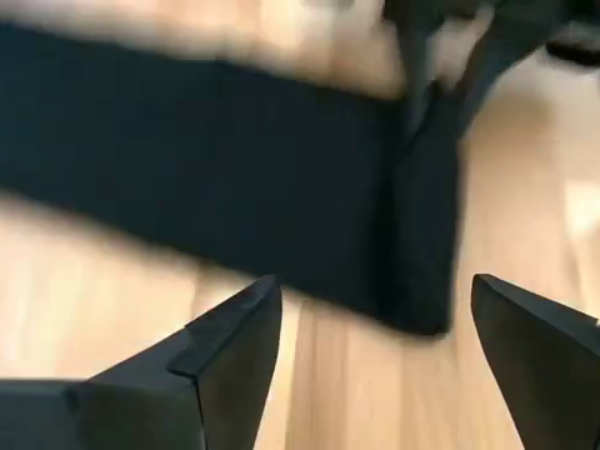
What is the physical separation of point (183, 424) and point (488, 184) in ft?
0.665

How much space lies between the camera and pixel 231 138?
0.210m

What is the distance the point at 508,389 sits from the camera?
0.083 metres

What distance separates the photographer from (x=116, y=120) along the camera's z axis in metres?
0.209

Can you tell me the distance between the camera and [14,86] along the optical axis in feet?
0.696

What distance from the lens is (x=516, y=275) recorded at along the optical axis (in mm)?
192

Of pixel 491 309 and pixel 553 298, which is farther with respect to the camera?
pixel 553 298

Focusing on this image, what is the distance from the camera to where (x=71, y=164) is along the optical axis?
0.198m

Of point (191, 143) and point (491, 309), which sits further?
point (191, 143)

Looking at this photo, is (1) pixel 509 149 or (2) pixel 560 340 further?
(1) pixel 509 149

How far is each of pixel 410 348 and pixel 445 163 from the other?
0.094 m

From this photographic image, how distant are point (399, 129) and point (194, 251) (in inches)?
4.88

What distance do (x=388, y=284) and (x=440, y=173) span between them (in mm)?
64

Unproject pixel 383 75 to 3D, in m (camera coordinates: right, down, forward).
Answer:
(0.049, -0.088, 0.236)

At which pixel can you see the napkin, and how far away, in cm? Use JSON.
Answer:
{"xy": [185, 175], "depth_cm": 20.0}

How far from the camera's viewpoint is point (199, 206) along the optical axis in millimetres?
194

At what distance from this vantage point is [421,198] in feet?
0.654

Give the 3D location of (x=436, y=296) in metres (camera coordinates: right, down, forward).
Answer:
(0.064, 0.034, 0.184)
